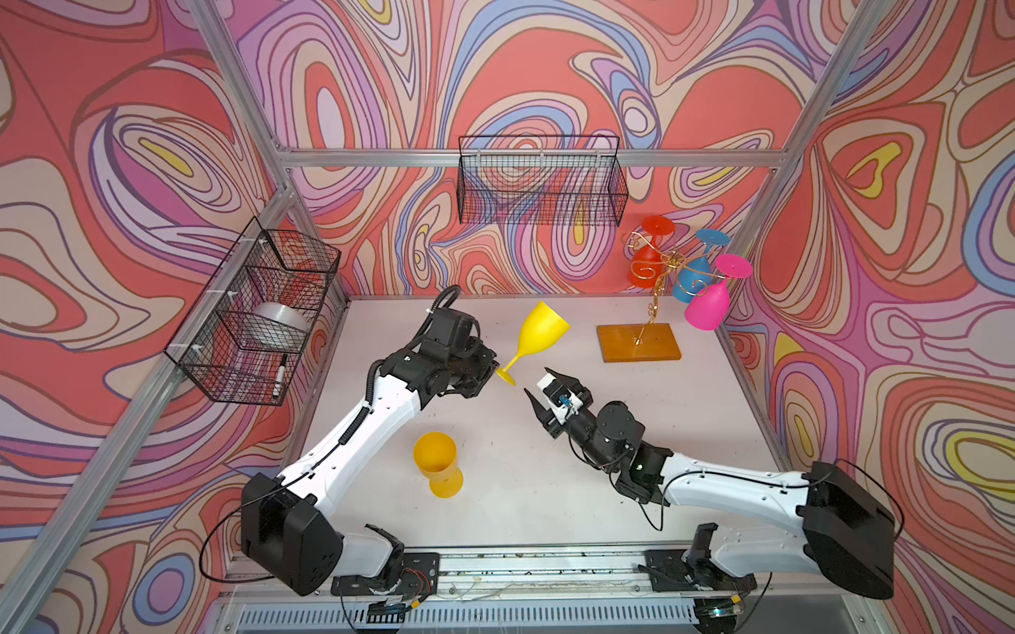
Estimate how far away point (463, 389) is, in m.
0.718
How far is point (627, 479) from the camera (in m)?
0.590
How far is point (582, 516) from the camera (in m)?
0.820
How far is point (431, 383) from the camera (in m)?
0.545
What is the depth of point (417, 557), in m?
0.760
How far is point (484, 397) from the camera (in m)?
0.728
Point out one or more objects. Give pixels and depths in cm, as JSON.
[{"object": "orange wooden rack base", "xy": [642, 342], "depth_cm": 110.3}, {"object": "aluminium frame rail base", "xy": [582, 589], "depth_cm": 73.8}, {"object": "magenta wine glass", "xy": [700, 314], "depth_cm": 93.5}]
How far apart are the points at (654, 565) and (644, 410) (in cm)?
36.2
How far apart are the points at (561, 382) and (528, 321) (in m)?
0.146
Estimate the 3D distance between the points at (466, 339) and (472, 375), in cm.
8.5
